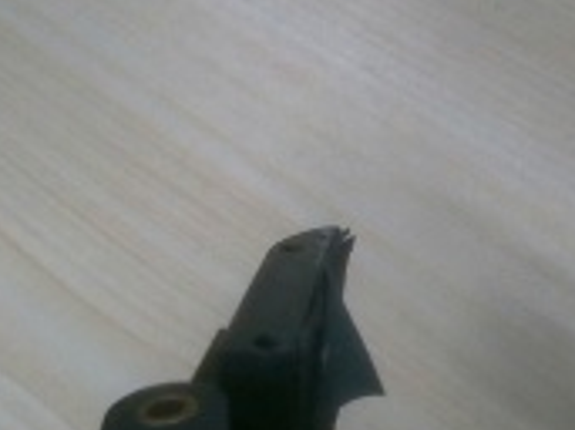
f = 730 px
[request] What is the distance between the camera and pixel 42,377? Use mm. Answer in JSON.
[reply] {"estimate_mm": 161}
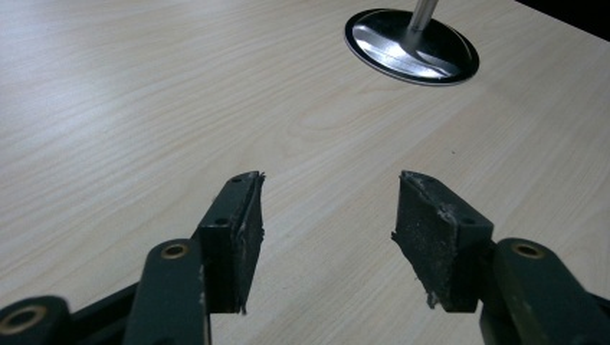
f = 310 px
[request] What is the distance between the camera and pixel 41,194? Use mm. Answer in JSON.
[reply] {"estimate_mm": 182}
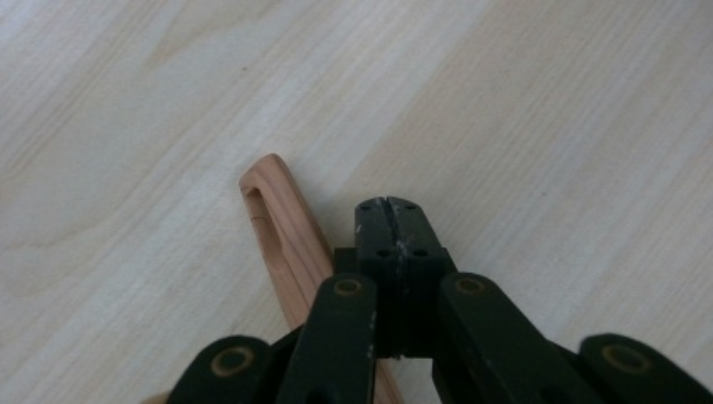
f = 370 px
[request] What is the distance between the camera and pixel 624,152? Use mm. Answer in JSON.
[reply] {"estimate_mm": 118}
